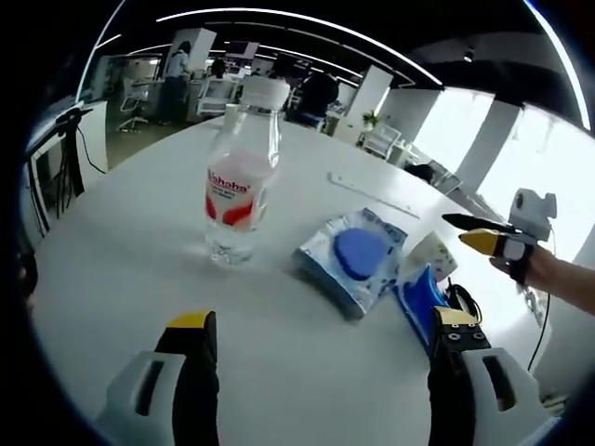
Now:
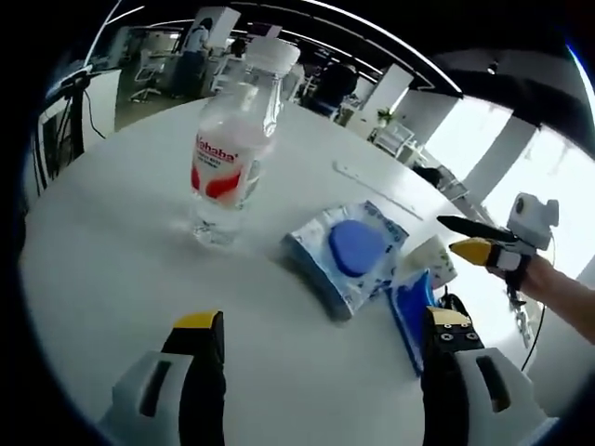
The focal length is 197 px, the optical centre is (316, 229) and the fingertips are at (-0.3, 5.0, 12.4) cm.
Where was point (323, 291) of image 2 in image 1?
[335, 295]
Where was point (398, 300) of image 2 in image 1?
[405, 297]
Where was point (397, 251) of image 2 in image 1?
[398, 251]
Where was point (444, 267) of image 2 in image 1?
[445, 260]
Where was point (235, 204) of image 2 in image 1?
[250, 229]
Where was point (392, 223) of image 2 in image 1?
[391, 226]
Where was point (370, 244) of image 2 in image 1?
[372, 248]
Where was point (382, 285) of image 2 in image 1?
[388, 284]
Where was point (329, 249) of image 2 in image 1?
[336, 257]
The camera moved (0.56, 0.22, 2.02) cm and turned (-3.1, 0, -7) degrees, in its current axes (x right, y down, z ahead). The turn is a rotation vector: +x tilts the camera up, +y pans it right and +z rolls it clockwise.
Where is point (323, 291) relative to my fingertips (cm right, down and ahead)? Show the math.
Same point in image 1: (335, 295)
Lens distortion: small
Without the rotation = (335, 295) rotated by (3.1, 0, 7) degrees = (327, 285)
Shift in y = 285 − 291 = -6 px, too small to triangulate
Depth ≈ 19.8 cm
Right of the camera ≈ 0.7 cm
Down from the camera ≈ 6.4 cm
Offset = (right, down, depth) − fingertips = (0.7, 6.4, 19.8) − (-0.3, 5.0, 12.4) = (1.0, 1.4, 7.4) cm
Between the fingers? no
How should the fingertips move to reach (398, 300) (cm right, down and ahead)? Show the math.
Same point in image 1: (405, 297)
Lens distortion: too large to triangulate
Depth ≈ 23.0 cm
Right of the camera ≈ 10.7 cm
Down from the camera ≈ 9.3 cm
Offset = (right, down, depth) − fingertips = (10.7, 9.3, 23.0) − (-0.3, 5.0, 12.4) = (11.0, 4.3, 10.6) cm
Between the fingers? no
